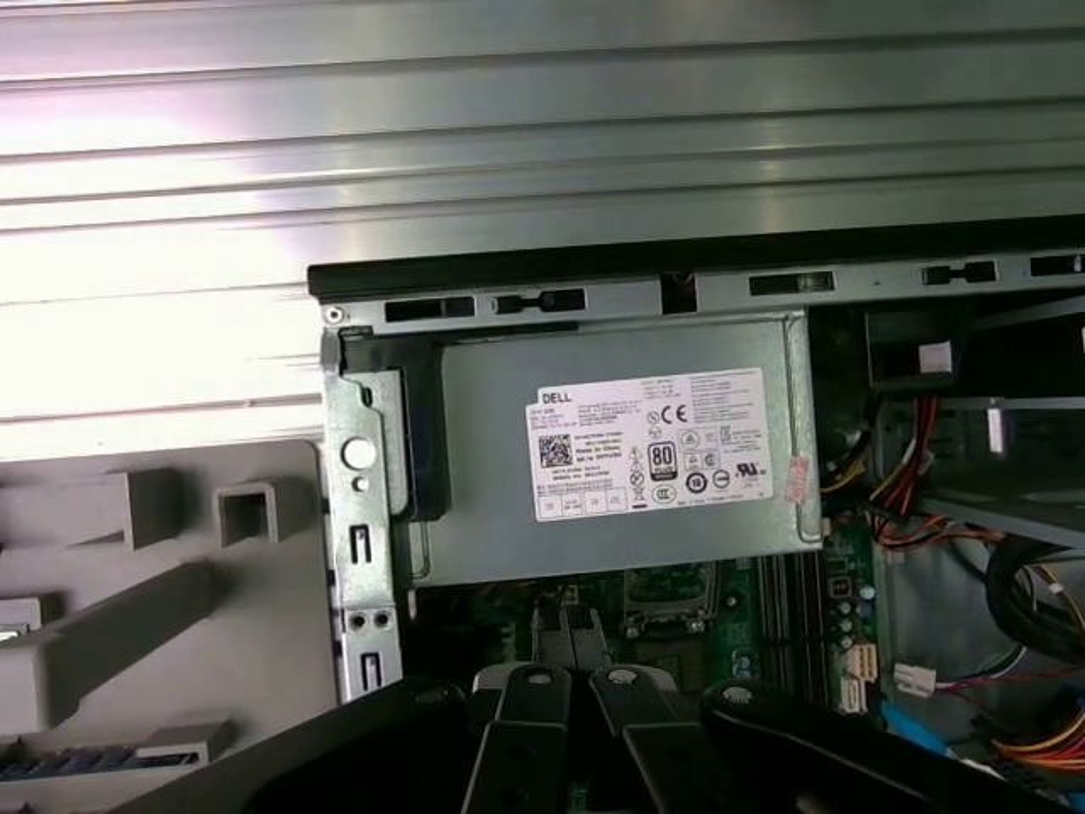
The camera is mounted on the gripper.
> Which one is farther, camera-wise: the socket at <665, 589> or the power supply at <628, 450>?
the socket
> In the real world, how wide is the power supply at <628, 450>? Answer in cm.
7.8 centimetres
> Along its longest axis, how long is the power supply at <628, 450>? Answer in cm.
11.8 centimetres
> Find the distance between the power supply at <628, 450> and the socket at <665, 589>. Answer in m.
0.170 metres
